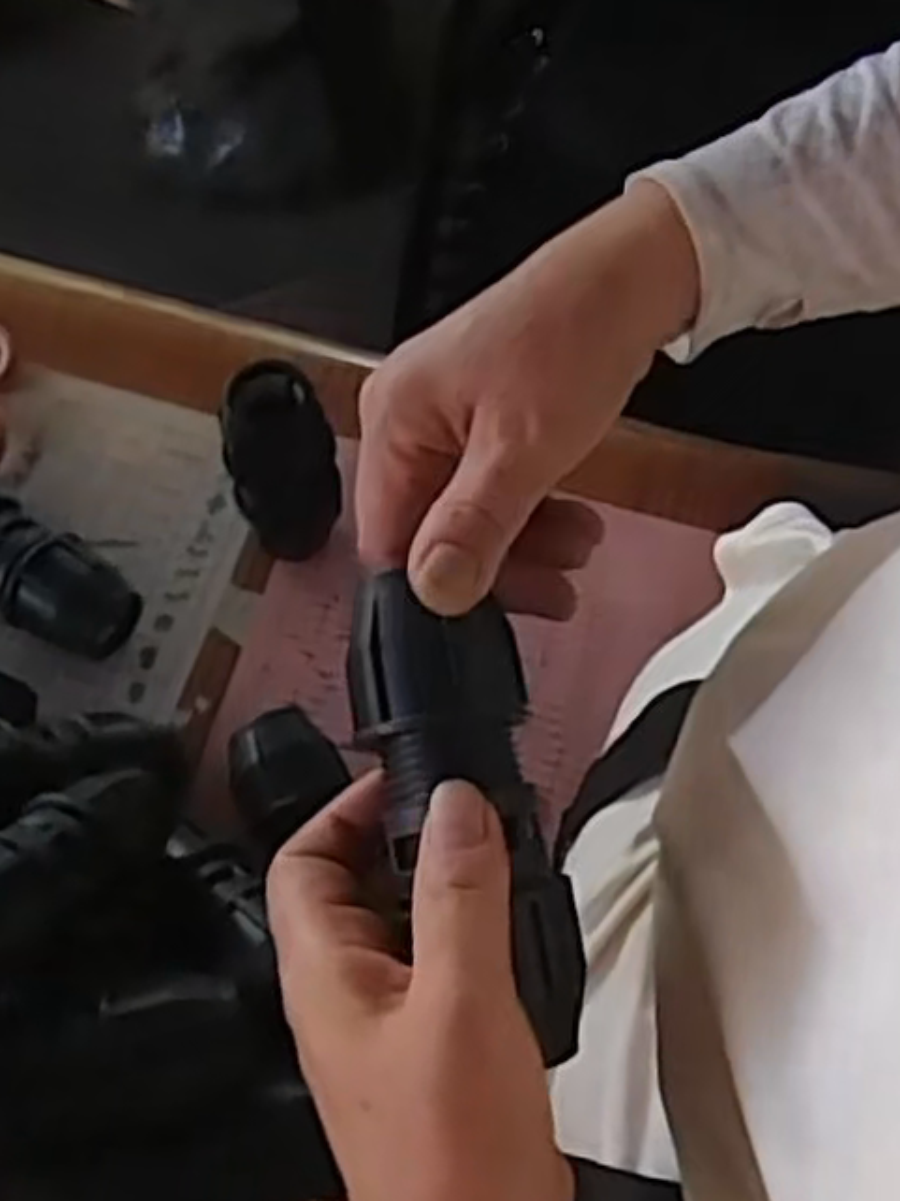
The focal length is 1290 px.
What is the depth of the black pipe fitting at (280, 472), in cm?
56.5
